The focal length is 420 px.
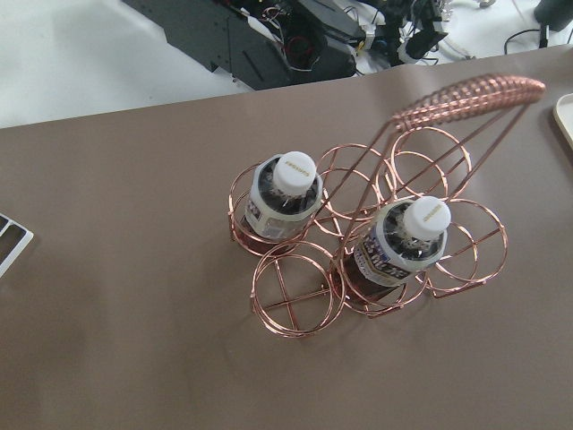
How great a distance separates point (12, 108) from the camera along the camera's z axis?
64.1cm

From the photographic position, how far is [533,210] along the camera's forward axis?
564 mm

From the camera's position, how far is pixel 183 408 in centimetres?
44.2

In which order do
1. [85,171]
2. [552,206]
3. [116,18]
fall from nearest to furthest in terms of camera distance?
1. [85,171]
2. [552,206]
3. [116,18]

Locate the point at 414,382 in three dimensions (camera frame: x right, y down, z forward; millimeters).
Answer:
(146, 188, 474)

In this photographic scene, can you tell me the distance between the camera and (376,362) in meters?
0.477

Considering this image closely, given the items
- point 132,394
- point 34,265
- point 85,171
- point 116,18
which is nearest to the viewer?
point 132,394

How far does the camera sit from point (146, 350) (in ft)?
1.500

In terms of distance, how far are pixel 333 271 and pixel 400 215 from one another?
0.175 m

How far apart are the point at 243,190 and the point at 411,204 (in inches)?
10.09

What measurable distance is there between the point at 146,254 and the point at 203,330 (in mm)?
112

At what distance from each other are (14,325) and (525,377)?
582 millimetres

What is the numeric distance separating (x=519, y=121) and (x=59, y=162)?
0.637 meters

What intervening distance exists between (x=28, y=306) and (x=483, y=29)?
886mm

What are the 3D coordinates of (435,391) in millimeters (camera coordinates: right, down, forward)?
(169, 197, 473)

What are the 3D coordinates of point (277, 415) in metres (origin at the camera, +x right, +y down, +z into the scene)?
(-0.010, 0.213, 0.449)

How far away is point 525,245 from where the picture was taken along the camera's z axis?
545 millimetres

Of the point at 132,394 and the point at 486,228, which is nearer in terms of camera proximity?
the point at 132,394

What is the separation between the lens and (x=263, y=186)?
0.368m

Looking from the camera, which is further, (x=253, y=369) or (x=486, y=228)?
(x=486, y=228)

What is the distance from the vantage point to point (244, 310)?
0.482 m

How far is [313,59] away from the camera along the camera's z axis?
618mm

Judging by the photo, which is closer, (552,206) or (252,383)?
(252,383)
